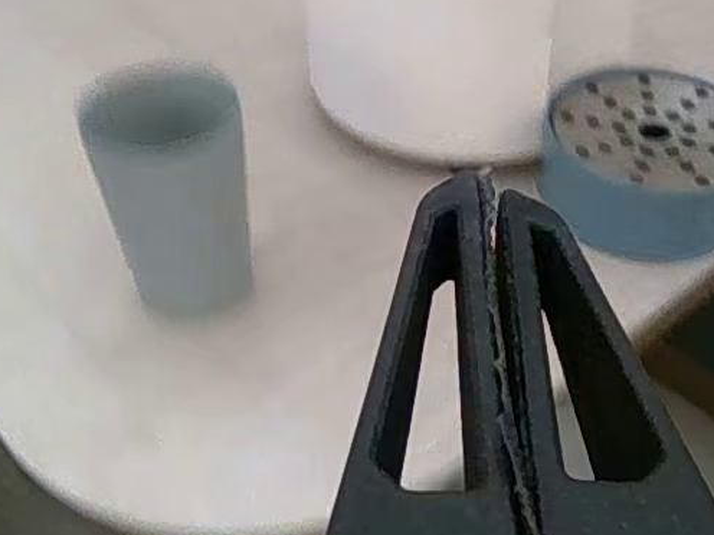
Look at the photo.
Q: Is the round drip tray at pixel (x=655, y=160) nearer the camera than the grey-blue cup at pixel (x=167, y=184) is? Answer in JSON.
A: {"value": false}
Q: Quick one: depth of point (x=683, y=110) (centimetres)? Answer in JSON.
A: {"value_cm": 55.0}
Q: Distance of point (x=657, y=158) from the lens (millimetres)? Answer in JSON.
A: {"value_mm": 521}
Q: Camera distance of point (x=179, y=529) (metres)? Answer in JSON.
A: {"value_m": 0.422}
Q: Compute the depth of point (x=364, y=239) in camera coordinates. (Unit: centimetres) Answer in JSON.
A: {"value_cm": 55.5}
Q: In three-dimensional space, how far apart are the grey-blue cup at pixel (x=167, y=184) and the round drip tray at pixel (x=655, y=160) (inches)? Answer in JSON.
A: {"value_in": 10.6}
